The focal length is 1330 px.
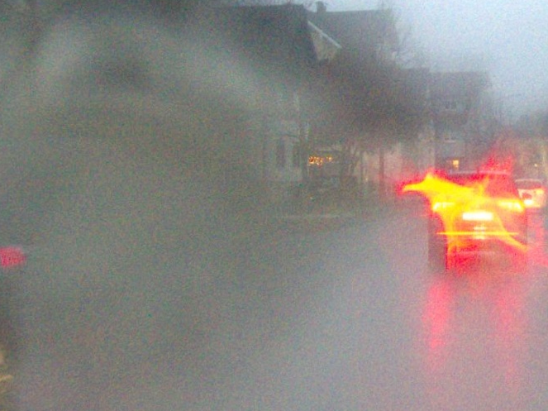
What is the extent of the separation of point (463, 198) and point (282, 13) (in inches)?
721

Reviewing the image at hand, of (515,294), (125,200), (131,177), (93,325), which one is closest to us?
(93,325)

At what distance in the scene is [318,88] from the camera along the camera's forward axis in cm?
5678

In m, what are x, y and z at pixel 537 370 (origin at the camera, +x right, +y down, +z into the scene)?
(2.19, 1.32, 10.98)

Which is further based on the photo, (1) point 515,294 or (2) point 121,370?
(1) point 515,294

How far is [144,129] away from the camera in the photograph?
5681 cm

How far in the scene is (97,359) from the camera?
39.0 ft

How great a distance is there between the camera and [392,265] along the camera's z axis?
76.0 ft

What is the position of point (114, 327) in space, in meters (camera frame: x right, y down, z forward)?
(-1.65, 1.20, 14.33)

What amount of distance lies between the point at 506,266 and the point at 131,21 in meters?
11.0

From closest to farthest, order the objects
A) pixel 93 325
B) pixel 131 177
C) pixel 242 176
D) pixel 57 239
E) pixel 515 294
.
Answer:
pixel 93 325 → pixel 515 294 → pixel 57 239 → pixel 131 177 → pixel 242 176

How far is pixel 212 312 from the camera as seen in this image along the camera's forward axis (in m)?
15.4

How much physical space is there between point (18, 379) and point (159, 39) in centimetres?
2118

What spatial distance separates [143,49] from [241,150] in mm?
42298

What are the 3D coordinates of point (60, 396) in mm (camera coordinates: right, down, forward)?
(-1482, 1276, 9710)

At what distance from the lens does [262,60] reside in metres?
39.3

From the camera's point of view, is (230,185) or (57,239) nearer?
(57,239)

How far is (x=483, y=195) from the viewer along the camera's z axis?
22.9 metres

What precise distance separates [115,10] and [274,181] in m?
44.5

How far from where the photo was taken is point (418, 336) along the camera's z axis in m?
13.5

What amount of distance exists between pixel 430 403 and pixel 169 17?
72.1 ft

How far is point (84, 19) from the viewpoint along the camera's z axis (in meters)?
29.9

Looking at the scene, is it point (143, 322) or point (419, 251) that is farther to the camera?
point (419, 251)
